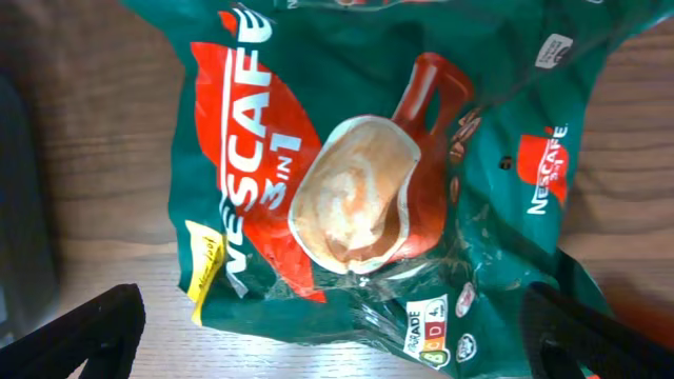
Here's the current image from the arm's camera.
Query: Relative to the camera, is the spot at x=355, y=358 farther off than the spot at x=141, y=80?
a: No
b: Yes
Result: b
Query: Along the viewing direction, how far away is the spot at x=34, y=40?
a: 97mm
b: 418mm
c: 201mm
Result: c
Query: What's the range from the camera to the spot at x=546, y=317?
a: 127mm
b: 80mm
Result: b
